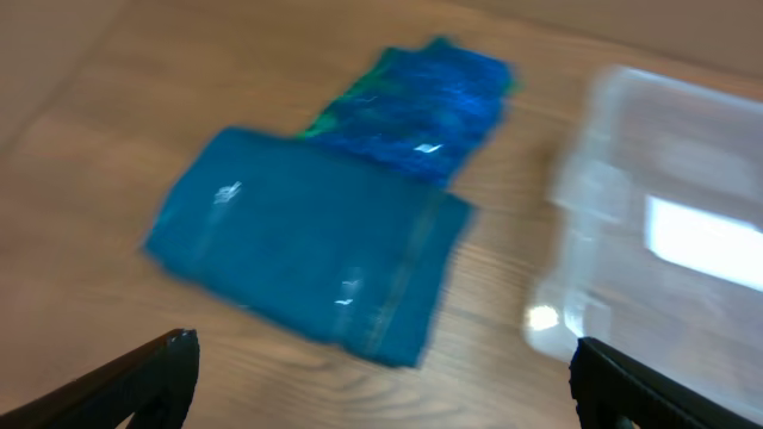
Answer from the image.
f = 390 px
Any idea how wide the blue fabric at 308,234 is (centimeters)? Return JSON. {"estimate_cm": 18.2}
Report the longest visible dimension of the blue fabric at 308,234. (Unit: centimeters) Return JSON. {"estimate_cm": 28.7}
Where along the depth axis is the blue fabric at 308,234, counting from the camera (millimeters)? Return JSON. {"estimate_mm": 372}
